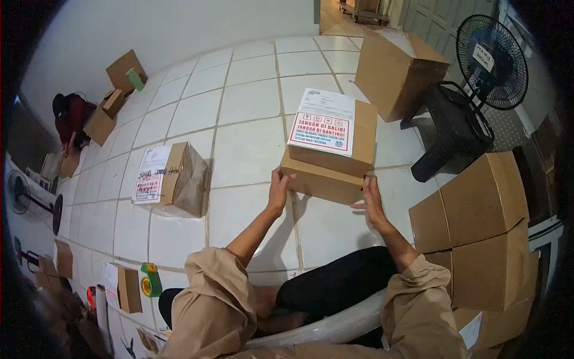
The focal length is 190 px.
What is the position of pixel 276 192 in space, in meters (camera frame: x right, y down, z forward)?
(-0.027, 0.032, 0.440)

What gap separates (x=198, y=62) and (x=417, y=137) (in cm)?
157.3

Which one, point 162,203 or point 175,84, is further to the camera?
point 175,84

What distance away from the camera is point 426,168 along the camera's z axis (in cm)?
55.5

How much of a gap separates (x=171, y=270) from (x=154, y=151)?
0.452 metres

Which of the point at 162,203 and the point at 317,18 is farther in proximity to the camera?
the point at 317,18

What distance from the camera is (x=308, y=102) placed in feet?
1.493

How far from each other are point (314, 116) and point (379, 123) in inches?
17.97

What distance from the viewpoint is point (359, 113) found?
0.436m

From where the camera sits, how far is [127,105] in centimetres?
102.0

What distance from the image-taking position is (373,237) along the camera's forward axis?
0.560 metres

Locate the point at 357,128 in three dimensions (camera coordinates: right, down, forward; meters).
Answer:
(0.170, -0.120, 0.415)

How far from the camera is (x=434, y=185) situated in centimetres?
55.7

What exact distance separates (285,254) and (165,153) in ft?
1.736

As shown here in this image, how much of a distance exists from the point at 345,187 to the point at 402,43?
29.48 inches

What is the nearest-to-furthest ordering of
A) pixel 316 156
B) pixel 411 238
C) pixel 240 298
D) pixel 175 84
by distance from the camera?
pixel 240 298 < pixel 316 156 < pixel 411 238 < pixel 175 84

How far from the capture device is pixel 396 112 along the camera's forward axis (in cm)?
67.0

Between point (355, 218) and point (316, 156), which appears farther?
point (355, 218)

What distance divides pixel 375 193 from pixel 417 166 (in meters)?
0.354

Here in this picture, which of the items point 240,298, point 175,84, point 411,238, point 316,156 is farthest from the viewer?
point 175,84

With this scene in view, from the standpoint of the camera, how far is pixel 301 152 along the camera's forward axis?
1.487 ft

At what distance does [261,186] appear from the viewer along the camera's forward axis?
639 millimetres

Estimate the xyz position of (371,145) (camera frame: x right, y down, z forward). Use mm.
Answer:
(195, -77, 396)
